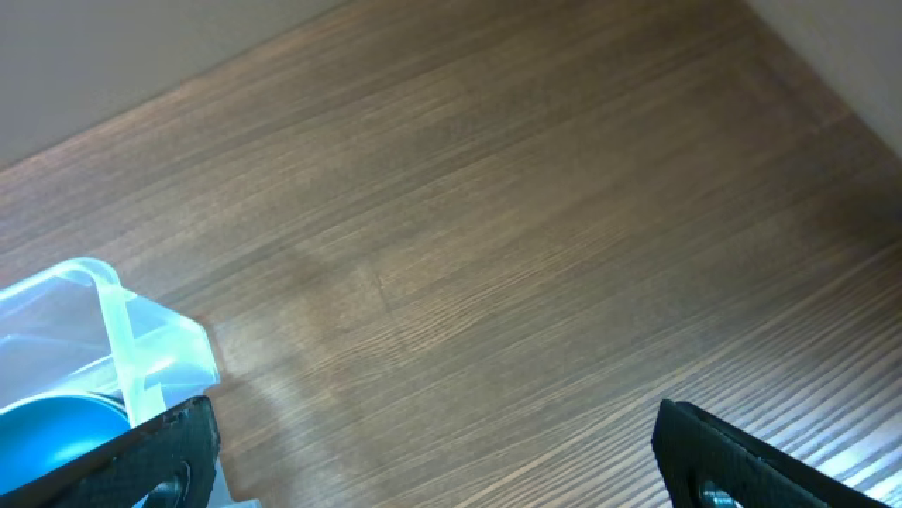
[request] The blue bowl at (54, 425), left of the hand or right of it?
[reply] left
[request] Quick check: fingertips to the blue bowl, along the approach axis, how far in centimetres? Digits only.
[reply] 19.1
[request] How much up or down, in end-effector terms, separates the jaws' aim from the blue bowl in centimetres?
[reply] 19.8 down
